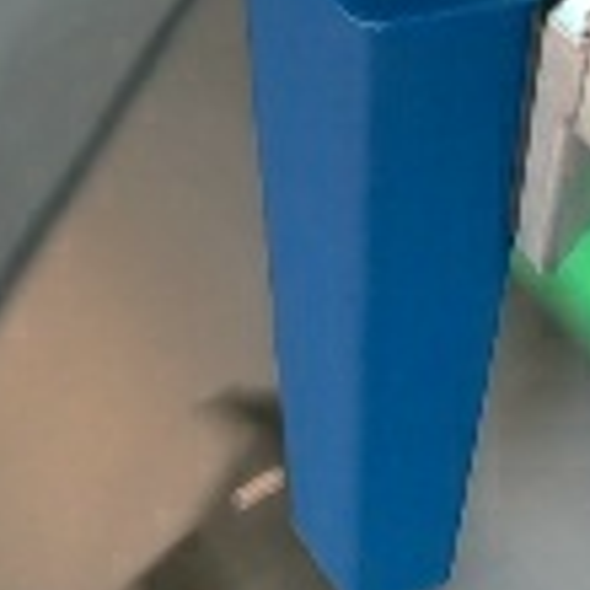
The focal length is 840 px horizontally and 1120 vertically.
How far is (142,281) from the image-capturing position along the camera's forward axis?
50.9 cm

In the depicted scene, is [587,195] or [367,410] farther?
[367,410]

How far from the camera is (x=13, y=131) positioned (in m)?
0.51

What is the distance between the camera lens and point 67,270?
529 mm

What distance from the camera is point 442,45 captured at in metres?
0.10

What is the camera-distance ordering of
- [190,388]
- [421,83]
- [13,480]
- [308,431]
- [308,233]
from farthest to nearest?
[13,480] → [190,388] → [308,431] → [308,233] → [421,83]

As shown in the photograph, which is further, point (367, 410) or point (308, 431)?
point (308, 431)

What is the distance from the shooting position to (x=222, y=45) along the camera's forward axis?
0.50 metres

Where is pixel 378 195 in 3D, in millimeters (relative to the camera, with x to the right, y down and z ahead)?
(12, -11, 120)

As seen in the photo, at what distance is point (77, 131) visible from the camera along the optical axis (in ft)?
1.70

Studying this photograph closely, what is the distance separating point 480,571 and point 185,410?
0.18 meters

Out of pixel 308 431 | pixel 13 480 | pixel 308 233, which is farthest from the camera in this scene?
pixel 13 480

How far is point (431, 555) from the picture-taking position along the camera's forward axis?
8.22 inches

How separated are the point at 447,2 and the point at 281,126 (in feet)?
0.12

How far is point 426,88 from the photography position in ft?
0.36

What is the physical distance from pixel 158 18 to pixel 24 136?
95mm

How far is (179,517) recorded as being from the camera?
48.9cm

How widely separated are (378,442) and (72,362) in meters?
0.39

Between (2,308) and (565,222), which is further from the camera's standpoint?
(2,308)

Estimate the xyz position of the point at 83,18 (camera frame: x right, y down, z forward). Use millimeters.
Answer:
(-122, -121, 500)

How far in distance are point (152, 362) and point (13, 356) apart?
0.315 ft

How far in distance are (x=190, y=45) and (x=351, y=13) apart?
0.42 metres

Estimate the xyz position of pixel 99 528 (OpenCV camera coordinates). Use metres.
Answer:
(-0.112, 0.101, 0.507)
